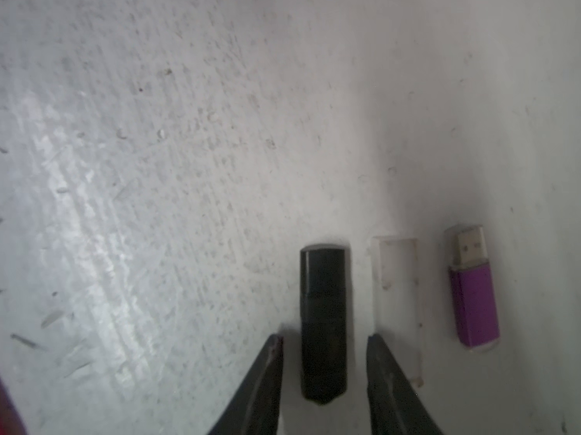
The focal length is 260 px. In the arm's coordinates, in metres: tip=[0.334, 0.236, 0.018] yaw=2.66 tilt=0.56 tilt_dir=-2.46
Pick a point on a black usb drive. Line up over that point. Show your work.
Black usb drive: at (323, 324)
Spot straight below the gripper: (325, 349)
Gap right in the picture ≈ -0.001 m
Gap up in the picture ≈ 0.008 m
Picture right, in the arm's axes = (cos(yaw), sin(yaw)) = (cos(2.66), sin(2.66)) = (-0.886, 0.463)
Picture up, in the arm's axes = (-sin(yaw), cos(yaw)) = (-0.463, -0.886)
Move = gap right · picture right + gap up · picture up = -0.001 · (-0.886, 0.463) + 0.008 · (-0.463, -0.886) = (-0.003, -0.008) m
Goal = tip + move = (0.334, 0.236) + (-0.003, -0.008) = (0.331, 0.228) m
Length of the move = √((-0.003)² + (-0.008)²) = 0.009 m
Lined up before the move (within 0.02 m)? 0.009 < 0.02, so yes
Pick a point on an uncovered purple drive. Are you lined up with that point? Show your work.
Uncovered purple drive: at (474, 304)
Spot straight below the gripper: (325, 349)
Gap right in the picture ≈ 0.063 m
Gap up in the picture ≈ 0.011 m
Picture right, in the arm's axes = (cos(yaw), sin(yaw)) = (cos(2.66), sin(2.66)) = (-0.886, 0.463)
Picture up, in the arm's axes = (-sin(yaw), cos(yaw)) = (-0.463, -0.886)
Move = gap right · picture right + gap up · picture up = 0.063 · (-0.886, 0.463) + 0.011 · (-0.463, -0.886) = (-0.061, 0.019) m
Goal = tip + move = (0.334, 0.236) + (-0.061, 0.019) = (0.273, 0.255) m
Length of the move = √((-0.061)² + 0.019²) = 0.064 m
Lined up (within 0.02 m)? 0.064 ≥ 0.02, so no
